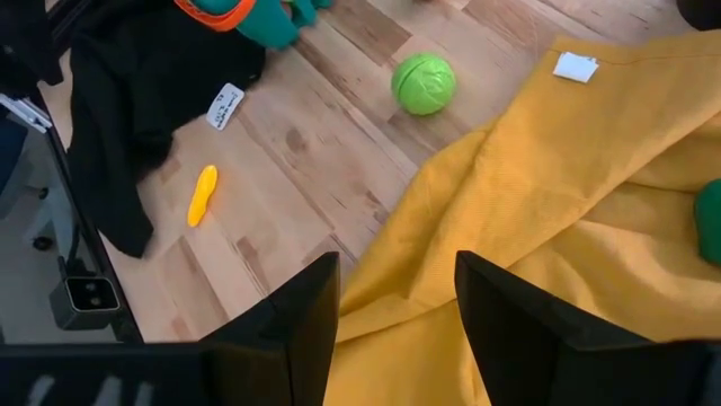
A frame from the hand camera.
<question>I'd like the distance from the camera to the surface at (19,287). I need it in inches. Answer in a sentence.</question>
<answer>I'd estimate 68.2 in.</answer>
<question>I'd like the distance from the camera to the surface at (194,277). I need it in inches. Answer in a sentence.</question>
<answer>I'd estimate 14.3 in.</answer>
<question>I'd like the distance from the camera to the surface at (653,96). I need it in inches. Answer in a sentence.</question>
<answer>I'd estimate 9.3 in.</answer>
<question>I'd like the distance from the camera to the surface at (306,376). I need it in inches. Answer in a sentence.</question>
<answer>I'd estimate 2.8 in.</answer>
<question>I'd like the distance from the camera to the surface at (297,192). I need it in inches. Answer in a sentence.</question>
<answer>I'd estimate 13.7 in.</answer>
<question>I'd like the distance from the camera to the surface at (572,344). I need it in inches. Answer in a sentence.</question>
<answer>I'd estimate 2.2 in.</answer>
